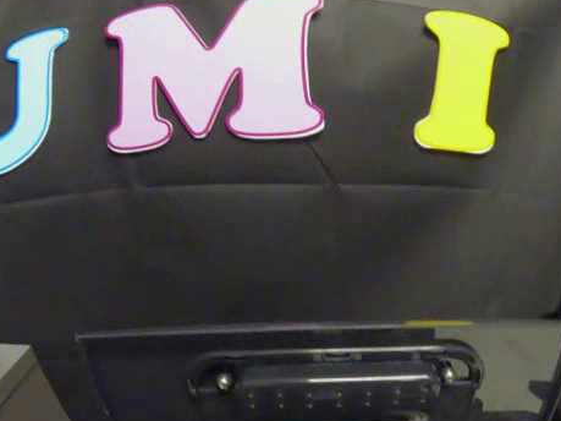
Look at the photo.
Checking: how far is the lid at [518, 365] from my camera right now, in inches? 8.4 inches
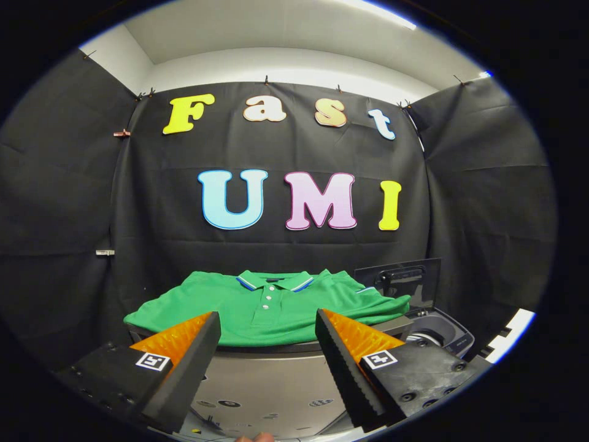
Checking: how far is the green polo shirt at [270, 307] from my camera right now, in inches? 10.8 inches
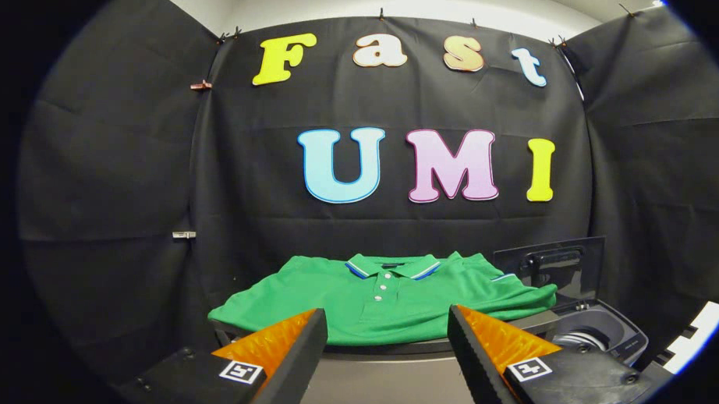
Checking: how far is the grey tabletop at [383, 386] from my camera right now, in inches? 7.7 inches
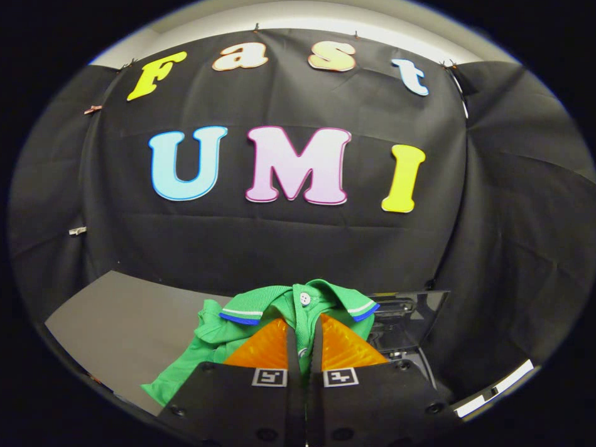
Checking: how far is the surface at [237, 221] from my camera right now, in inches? 29.7 inches
